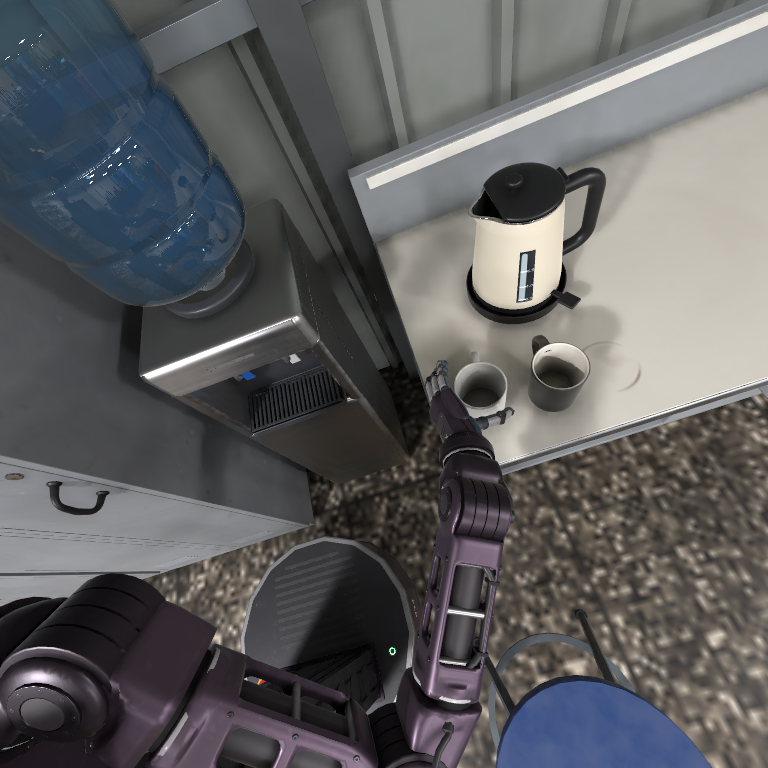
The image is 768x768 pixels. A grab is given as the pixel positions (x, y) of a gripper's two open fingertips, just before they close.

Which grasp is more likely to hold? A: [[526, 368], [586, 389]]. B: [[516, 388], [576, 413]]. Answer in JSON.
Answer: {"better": "A", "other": "slips"}

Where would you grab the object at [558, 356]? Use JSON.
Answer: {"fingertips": [[524, 379], [582, 396]]}

